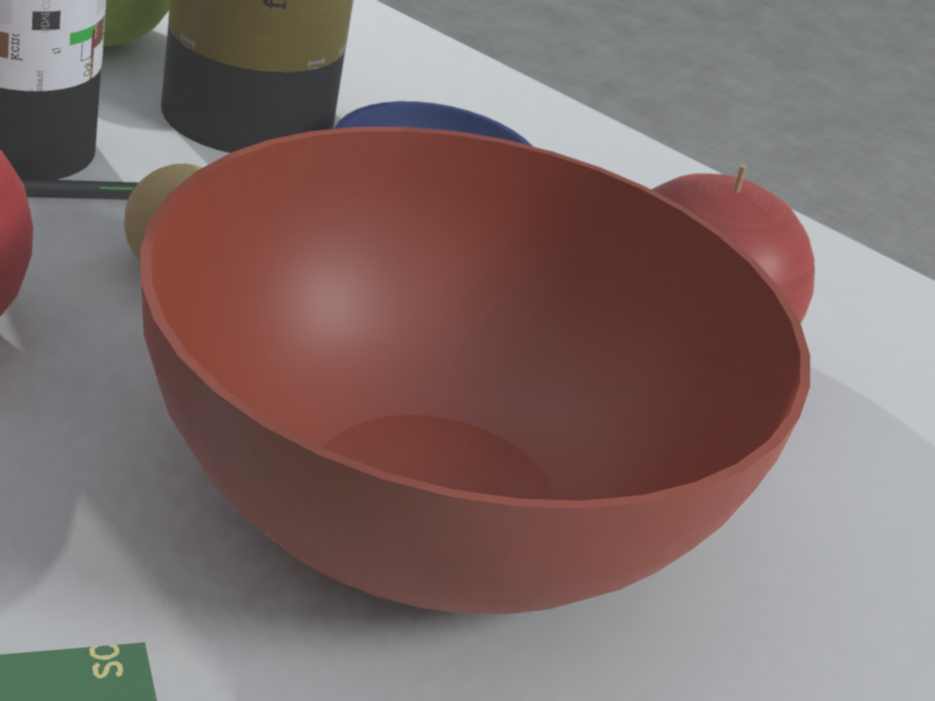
Q: Before I do anything, I need to know how wide the bowl seen at (465, 363) is. In inches, please. Reply in plain English.
A: Close to 7.1in.
Q: depth from camera for the bowl seen at (465, 363)
In inches, please. Reply in plain English.
A: It's roughly 22.9in from the lens.
